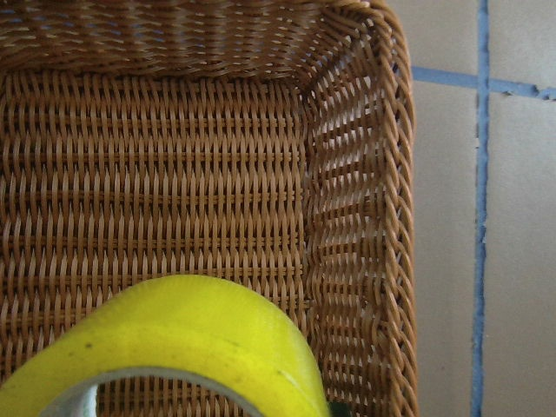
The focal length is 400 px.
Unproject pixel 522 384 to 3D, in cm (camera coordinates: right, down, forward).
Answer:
(17.5, 12.5, 28.8)

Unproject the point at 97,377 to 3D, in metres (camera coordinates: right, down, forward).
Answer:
(-0.052, 0.048, 0.116)

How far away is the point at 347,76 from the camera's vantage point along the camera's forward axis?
22.2 cm

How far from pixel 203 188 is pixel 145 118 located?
2.03 inches

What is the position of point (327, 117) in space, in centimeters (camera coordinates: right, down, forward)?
(2.9, -5.5, 24.0)

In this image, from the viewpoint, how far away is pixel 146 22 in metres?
0.20

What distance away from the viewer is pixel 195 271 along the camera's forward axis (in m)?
0.23

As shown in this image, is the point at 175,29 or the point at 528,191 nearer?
the point at 175,29

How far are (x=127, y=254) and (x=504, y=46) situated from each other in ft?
0.98

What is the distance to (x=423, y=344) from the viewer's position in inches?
10.73

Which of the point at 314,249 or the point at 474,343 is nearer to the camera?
the point at 314,249

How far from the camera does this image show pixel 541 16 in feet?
1.00

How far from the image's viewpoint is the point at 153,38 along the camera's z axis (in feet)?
0.69

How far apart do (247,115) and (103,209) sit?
99mm

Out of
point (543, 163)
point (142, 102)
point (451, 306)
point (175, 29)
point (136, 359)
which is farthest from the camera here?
point (543, 163)

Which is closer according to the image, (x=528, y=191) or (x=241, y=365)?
(x=241, y=365)

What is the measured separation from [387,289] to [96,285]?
0.16m

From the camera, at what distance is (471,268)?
283mm

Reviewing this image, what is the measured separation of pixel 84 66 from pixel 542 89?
31.6cm

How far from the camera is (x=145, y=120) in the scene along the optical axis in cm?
23.1

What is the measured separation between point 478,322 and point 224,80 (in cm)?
23.6

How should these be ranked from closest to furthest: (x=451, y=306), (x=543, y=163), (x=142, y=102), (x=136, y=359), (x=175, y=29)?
(x=136, y=359) → (x=175, y=29) → (x=142, y=102) → (x=451, y=306) → (x=543, y=163)

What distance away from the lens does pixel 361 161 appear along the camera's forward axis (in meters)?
0.22
